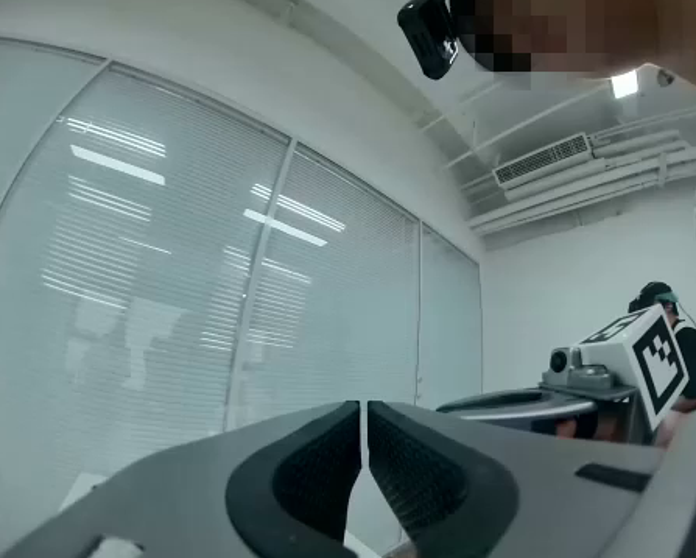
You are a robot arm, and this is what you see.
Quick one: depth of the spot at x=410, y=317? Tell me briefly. Seen from the camera, the spot at x=410, y=317 lies at a depth of 1526 millimeters.
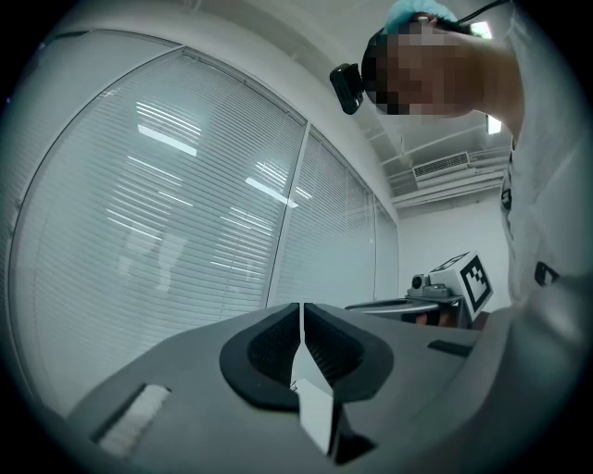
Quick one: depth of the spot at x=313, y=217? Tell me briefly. Seen from the camera, the spot at x=313, y=217 lies at a depth of 818 millimeters.
